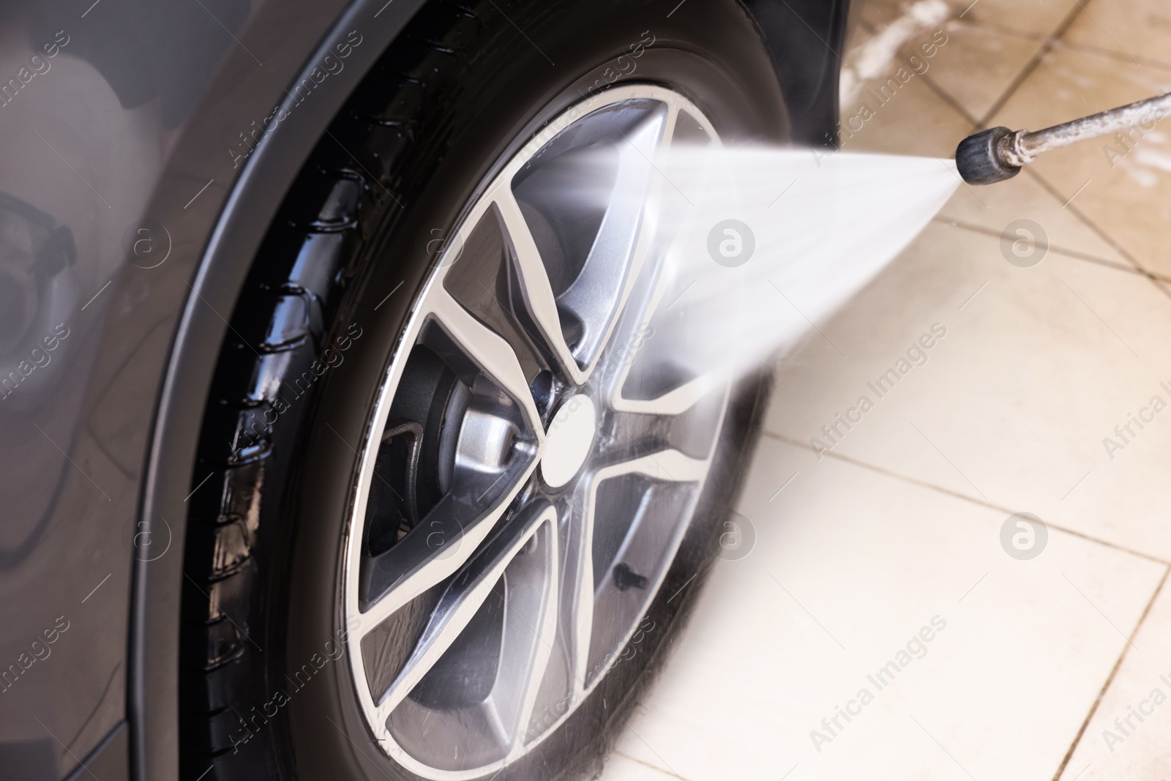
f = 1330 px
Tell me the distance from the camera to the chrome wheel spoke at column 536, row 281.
828 millimeters

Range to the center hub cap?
905 millimeters

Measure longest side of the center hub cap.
66 millimeters

